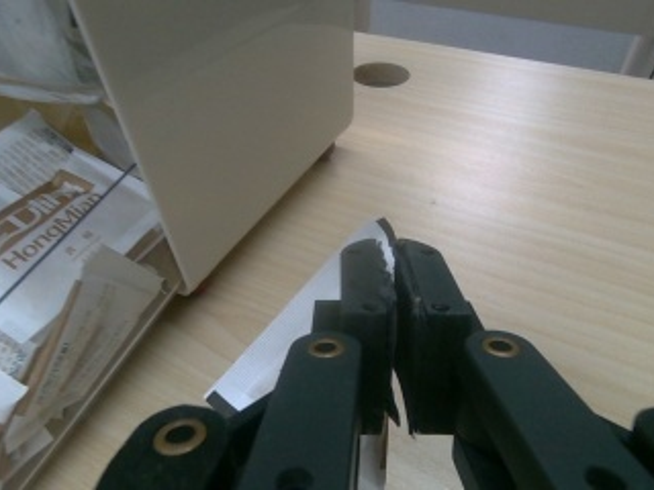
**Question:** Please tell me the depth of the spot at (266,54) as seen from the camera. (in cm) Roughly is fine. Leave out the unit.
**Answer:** 18

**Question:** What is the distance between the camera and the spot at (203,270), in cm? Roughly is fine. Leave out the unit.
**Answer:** 19

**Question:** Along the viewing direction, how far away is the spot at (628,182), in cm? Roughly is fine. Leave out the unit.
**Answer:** 25

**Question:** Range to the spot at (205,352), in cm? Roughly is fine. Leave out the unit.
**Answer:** 19

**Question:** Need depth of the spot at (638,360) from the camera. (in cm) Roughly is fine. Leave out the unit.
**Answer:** 17

